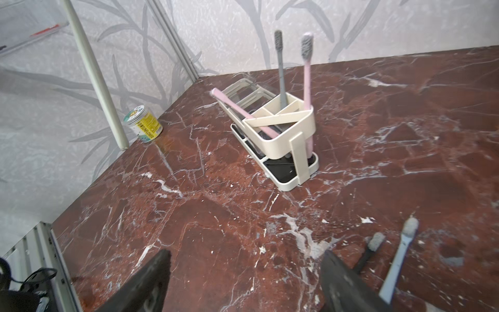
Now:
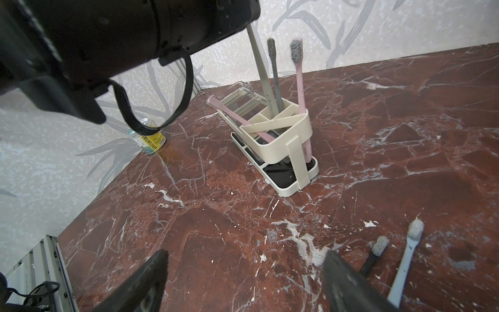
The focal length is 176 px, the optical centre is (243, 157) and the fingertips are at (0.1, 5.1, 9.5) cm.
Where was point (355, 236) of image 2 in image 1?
[352, 231]
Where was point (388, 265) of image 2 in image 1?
[382, 259]
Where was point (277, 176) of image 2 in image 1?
[277, 170]
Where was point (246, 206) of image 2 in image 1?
[246, 199]
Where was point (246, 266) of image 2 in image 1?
[245, 257]
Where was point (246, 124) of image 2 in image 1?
[249, 118]
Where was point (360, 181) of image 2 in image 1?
[359, 178]
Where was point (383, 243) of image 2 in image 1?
[379, 239]
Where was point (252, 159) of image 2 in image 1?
[252, 152]
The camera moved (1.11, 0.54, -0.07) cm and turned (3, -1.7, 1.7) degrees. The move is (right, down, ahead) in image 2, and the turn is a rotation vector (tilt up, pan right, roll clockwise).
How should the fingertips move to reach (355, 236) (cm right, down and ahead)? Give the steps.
In image 1: (352, 231)
Lens distortion: small
Without the rotation = (352, 231) rotated by (-3, 1.7, -1.7) degrees = (364, 240)
Disparity in x = 364 - 355 = 9 px, too small to triangulate
Depth: about 21.9 cm
Right of the camera: about 14.0 cm
Down from the camera: about 9.3 cm
From the fingertips = (right, down, depth) - fingertips = (14.0, 9.3, 21.9) - (0.1, 5.1, 9.5) = (13.9, 4.2, 12.4) cm
Between the fingers? no
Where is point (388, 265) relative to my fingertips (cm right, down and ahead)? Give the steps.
In image 1: (382, 259)
Lens distortion: small
Without the rotation = (382, 259) rotated by (-3, 1.7, -1.7) degrees = (399, 270)
Disparity in x = 399 - 388 = 11 px
Pixels from centre = 399 - 243 = 156 px
Depth = (focal length * move right - pixels from centre * move ahead) / disparity = (176 * 1.11 - 156 * (-0.07)) / 11 = (195.36 - (-10.92)) / 11 = 206.28 / 11 = 18.8 cm
Right of the camera: about 15.6 cm
Down from the camera: about 10.8 cm
From the fingertips = (right, down, depth) - fingertips = (15.6, 10.8, 18.8) - (0.1, 5.1, 9.5) = (15.5, 5.7, 9.3) cm
Between the fingers? no
